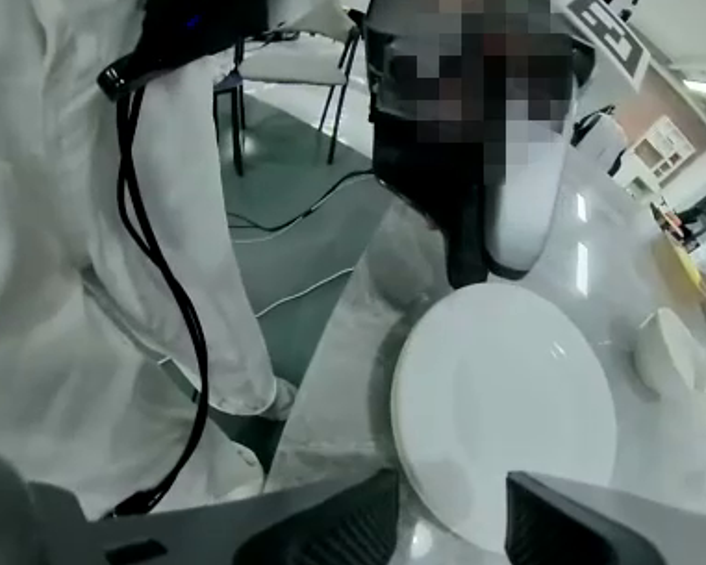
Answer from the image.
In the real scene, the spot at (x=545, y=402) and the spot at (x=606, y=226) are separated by 40 centimeters, point to point.
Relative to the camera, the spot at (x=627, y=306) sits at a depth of 22 centimeters.
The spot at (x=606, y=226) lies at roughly 33 centimeters from the camera.
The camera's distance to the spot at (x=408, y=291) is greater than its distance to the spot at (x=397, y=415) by 6 centimeters.
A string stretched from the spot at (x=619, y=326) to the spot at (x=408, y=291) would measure 24 centimeters.
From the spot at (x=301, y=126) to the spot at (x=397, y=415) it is 191 centimeters.
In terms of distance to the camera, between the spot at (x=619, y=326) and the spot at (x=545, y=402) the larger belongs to the spot at (x=619, y=326).
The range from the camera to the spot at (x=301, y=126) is 170 centimeters.
